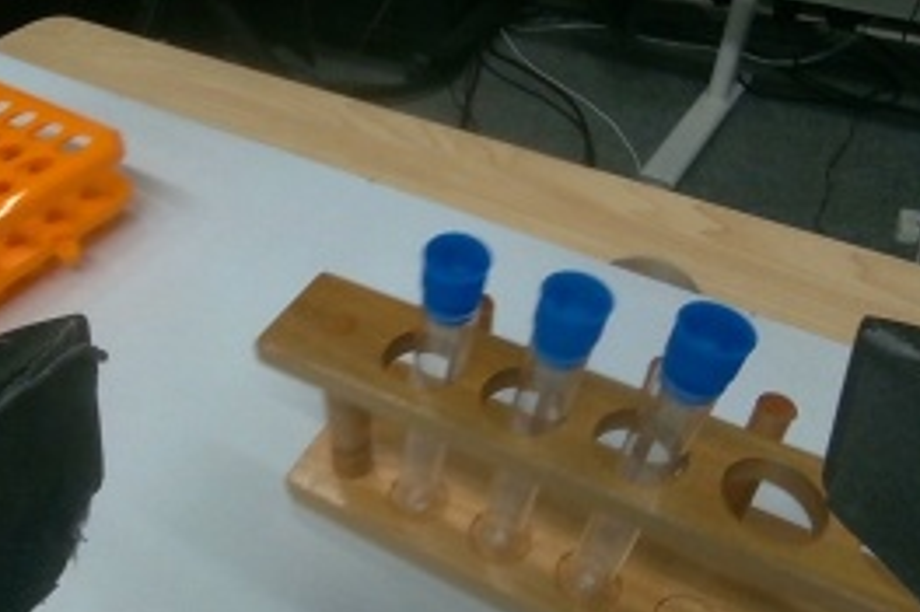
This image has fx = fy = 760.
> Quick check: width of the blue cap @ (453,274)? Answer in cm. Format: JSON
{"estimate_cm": 1.4}
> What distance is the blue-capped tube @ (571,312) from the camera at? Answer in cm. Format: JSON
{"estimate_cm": 16.3}
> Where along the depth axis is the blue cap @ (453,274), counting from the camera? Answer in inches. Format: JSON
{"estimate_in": 6.9}
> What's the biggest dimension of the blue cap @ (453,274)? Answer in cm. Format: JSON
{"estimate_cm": 2.2}
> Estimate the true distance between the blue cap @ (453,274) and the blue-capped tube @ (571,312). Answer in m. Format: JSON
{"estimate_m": 0.028}
